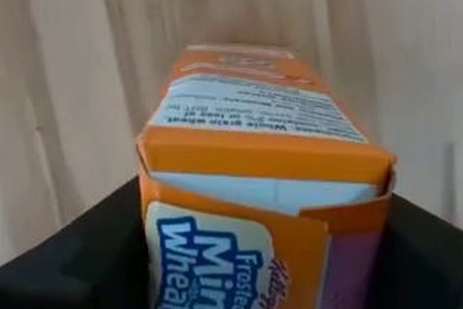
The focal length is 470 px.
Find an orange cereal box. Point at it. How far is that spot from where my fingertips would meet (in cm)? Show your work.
Where the fingertips would meet: pixel (252, 189), depth: about 11.0 cm
Orange cereal box: pixel (253, 222), depth: about 7.1 cm
Forward = object depth - fingertip depth = 7.1 - 11.0 = -3.9 cm
Right of the fingertips: about -0.3 cm
Down from the fingertips: about -0.1 cm
Distance = sqrt(forward^2 + right^2 + down^2) = sqrt((-3.9)^2 + (-0.3)^2 + (-0.1)^2) = 3.9 cm
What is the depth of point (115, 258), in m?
0.065
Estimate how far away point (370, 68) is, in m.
0.188
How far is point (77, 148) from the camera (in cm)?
21.1
